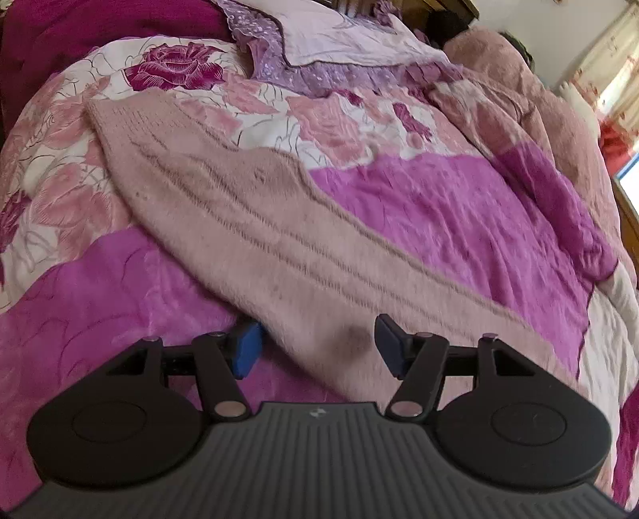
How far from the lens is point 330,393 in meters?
0.148

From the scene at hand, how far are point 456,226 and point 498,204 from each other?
0.711 ft

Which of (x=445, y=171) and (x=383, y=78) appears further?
(x=383, y=78)

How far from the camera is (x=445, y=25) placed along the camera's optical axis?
0.979m

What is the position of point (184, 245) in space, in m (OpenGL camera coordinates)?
(-0.074, 0.002, -0.153)

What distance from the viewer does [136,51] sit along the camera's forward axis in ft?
0.752

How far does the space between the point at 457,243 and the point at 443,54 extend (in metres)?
0.621

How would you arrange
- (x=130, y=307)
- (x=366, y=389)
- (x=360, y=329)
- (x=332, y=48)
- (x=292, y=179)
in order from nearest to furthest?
(x=130, y=307) < (x=366, y=389) < (x=360, y=329) < (x=292, y=179) < (x=332, y=48)

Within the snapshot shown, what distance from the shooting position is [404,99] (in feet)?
1.717

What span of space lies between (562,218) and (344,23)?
1.885 feet

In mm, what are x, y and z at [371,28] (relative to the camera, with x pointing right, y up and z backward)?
(107, 454, -481)

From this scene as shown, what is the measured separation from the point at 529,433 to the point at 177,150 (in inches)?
9.24

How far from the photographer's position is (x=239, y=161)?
0.655ft

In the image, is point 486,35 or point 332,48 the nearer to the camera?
point 332,48

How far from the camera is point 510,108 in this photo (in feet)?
2.144

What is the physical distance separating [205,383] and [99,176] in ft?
0.557

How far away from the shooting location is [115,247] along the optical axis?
0.139 metres

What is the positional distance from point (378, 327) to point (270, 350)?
2.25 inches

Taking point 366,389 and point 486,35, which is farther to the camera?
point 486,35

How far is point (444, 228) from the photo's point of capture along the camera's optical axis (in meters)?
0.291

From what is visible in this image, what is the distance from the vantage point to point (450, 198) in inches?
13.44

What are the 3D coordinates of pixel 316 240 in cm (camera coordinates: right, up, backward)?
(-0.2, 0.7, -19.8)

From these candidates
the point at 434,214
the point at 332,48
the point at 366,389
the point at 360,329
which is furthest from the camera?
the point at 332,48
